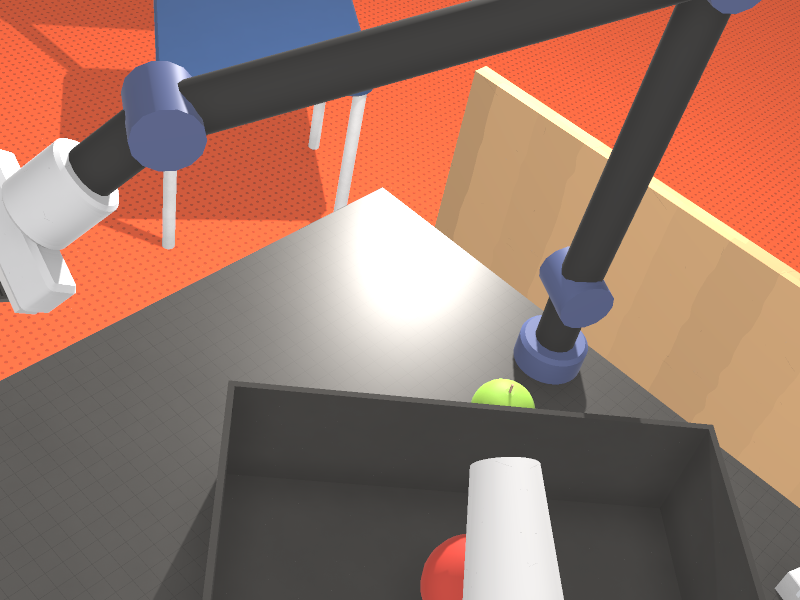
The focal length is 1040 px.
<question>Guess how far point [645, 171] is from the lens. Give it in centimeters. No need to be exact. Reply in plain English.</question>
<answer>Somewhere near 86 centimeters.</answer>
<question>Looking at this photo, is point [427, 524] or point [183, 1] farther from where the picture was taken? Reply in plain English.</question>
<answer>Point [183, 1] is further.</answer>
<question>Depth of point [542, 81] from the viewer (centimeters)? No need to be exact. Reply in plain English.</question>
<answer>Roughly 312 centimeters from the viewpoint.</answer>
